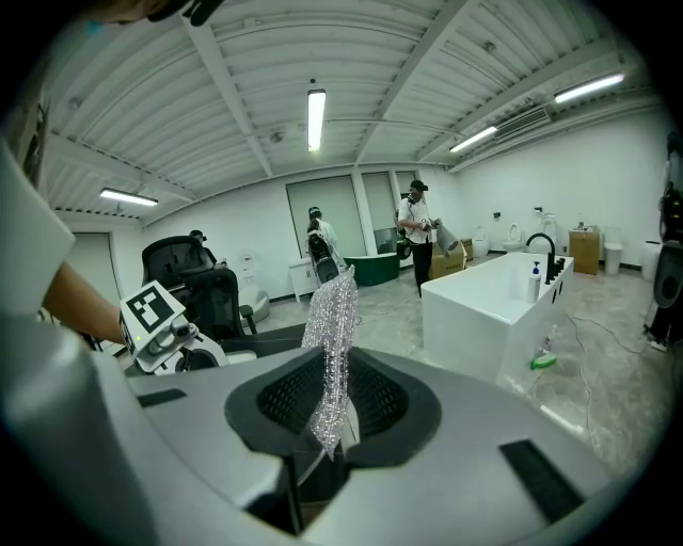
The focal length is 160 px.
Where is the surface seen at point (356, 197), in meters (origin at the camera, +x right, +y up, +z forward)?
(0.393, 1.658, 3.591)

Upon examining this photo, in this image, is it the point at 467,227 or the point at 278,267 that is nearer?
the point at 278,267

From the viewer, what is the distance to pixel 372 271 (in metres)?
3.084

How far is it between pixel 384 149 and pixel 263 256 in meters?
3.619

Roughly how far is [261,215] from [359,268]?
237.7cm

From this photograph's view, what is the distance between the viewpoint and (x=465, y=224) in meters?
3.923

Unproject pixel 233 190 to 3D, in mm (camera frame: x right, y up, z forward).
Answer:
(-2414, 1768, 3048)

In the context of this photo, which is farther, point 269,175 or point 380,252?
point 380,252

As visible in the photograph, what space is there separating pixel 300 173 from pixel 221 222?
210.2cm

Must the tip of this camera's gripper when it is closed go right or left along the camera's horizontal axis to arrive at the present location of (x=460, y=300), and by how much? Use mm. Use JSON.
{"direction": "right", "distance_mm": 689}

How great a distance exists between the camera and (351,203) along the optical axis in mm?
3662

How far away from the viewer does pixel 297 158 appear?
2890mm

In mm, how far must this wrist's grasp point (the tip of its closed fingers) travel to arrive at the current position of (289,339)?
413

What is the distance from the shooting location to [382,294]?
2584mm

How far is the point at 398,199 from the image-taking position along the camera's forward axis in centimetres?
366.8

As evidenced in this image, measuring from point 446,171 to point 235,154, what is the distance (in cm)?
504.8

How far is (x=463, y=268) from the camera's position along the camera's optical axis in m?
2.514

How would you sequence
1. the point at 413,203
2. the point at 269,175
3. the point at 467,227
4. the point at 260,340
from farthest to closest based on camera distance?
the point at 467,227
the point at 269,175
the point at 413,203
the point at 260,340

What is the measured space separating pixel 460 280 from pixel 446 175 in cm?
434.3

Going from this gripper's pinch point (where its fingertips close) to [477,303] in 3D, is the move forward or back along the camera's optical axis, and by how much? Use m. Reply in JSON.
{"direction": "forward", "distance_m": 0.588}

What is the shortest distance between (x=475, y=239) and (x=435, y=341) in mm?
3708

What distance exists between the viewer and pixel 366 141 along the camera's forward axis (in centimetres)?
249.3

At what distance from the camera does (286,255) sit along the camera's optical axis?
3.423 meters

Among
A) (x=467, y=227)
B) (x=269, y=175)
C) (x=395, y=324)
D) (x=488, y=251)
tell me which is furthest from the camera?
(x=467, y=227)

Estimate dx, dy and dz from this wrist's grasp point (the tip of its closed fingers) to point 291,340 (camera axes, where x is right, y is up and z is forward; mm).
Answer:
(-137, -163, 341)

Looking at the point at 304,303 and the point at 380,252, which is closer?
the point at 304,303

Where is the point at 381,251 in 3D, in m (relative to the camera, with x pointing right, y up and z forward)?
(1.024, 0.432, 3.916)
